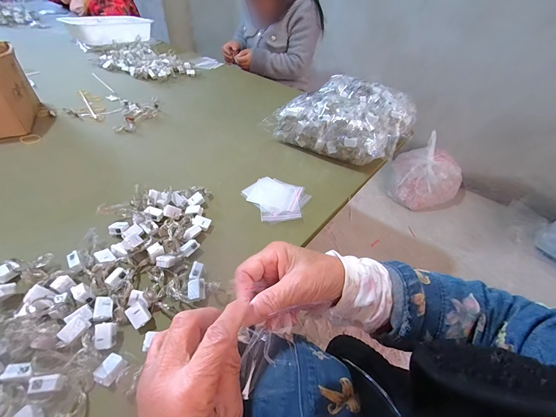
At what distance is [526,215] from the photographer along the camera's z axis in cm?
104.2

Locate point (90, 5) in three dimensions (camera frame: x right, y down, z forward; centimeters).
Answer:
(-79.9, -86.4, 114.3)

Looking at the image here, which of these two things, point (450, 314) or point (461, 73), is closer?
point (450, 314)

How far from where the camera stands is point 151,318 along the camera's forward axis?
0.32m

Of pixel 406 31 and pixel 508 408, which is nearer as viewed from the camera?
pixel 508 408

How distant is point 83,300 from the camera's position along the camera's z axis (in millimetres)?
314

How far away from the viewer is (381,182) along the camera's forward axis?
123.4cm

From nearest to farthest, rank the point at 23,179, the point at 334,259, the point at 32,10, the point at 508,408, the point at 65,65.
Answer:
1. the point at 508,408
2. the point at 334,259
3. the point at 23,179
4. the point at 65,65
5. the point at 32,10

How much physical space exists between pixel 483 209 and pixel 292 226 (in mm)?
1072

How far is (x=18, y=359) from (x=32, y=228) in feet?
0.79

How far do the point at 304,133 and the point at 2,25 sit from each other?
4.245 ft

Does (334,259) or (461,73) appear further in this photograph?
(461,73)

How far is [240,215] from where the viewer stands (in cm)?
45.5

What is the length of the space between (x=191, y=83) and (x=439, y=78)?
3.134ft

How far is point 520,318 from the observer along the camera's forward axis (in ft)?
0.80

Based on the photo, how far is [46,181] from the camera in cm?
47.7

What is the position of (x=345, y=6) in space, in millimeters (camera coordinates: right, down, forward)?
(269, -803, 1065)

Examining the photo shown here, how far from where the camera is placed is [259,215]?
453mm

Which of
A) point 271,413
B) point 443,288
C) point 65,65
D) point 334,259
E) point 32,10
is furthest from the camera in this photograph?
point 32,10

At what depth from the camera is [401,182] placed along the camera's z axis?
1.16 m

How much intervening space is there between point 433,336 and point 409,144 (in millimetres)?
1112

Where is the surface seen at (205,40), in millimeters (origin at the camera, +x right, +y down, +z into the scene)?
(-435, -1015, 1619)

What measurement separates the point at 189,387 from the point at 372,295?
16.5 cm
